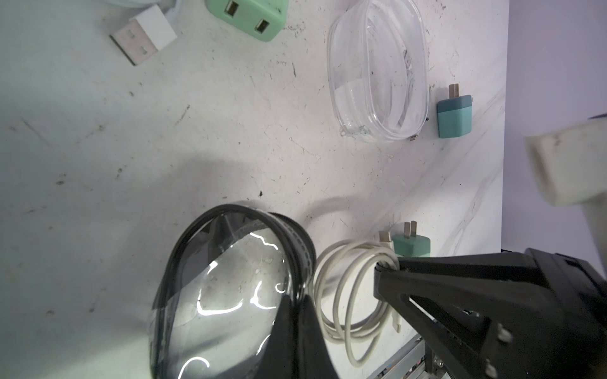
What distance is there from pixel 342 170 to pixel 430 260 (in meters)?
0.089

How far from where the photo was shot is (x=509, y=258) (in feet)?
0.424

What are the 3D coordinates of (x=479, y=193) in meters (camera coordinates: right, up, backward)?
(0.329, -0.010, -0.386)

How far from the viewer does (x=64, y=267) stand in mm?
92

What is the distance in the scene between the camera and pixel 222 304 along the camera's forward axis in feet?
0.430

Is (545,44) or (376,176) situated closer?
(376,176)

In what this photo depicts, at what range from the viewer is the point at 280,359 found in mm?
63

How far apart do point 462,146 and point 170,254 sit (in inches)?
15.85

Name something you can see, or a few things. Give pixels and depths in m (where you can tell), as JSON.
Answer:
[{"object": "teal adapter", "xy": [454, 115], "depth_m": 0.264}, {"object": "black-rimmed transparent case", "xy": [230, 279]}, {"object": "clear case", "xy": [377, 75]}]

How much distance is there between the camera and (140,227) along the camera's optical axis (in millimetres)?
107

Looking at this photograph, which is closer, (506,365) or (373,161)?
(506,365)

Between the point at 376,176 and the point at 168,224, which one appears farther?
the point at 376,176

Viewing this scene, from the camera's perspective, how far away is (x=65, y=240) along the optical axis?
0.301 feet

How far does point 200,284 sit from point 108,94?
10.1cm

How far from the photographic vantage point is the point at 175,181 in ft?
0.374

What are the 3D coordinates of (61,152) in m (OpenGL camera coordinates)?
(-0.100, 0.014, -0.090)

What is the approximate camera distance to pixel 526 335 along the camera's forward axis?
0.094 m

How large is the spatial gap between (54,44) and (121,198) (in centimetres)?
6.4
